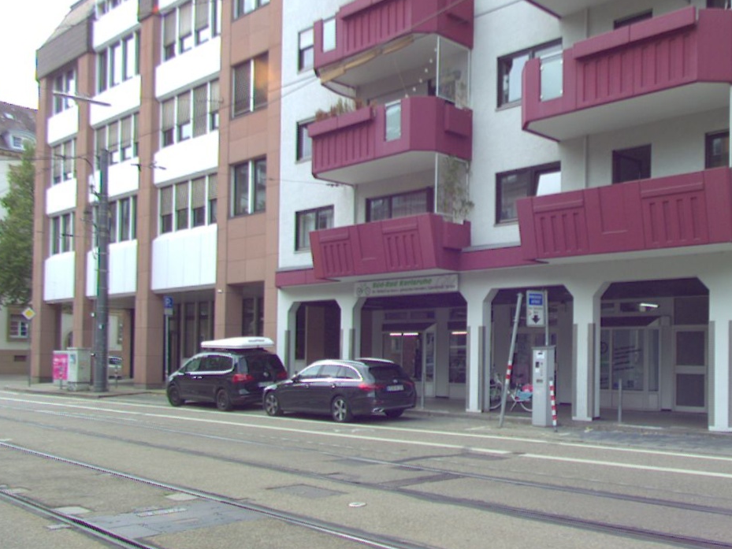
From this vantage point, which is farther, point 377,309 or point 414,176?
point 377,309

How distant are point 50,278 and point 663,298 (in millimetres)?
30187

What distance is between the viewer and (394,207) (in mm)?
22425

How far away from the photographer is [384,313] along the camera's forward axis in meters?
27.7

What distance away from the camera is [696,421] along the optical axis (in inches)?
630

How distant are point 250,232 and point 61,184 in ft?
56.4

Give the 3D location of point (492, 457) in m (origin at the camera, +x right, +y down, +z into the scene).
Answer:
(1.92, 2.67, 11.55)

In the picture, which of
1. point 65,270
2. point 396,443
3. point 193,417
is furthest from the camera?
point 65,270

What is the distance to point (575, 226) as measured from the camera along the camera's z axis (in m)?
15.5

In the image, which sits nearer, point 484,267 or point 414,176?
point 484,267

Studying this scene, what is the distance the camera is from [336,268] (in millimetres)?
21311

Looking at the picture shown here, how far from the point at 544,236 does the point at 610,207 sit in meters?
1.71

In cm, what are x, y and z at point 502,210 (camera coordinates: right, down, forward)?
(348, -157, 1975)

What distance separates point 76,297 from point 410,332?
1790 cm

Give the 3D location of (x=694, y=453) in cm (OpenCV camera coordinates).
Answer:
(525, 276, 1184)

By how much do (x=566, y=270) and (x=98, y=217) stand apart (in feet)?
67.9

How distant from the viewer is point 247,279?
2699 cm

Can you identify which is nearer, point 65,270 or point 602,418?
point 602,418

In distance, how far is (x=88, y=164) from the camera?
1480 inches

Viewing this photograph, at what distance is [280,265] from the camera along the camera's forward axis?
84.0 ft

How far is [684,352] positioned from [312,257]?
1126cm

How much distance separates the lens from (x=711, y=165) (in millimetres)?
13283

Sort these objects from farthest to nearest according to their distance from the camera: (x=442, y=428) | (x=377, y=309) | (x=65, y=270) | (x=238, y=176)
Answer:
(x=65, y=270)
(x=238, y=176)
(x=377, y=309)
(x=442, y=428)
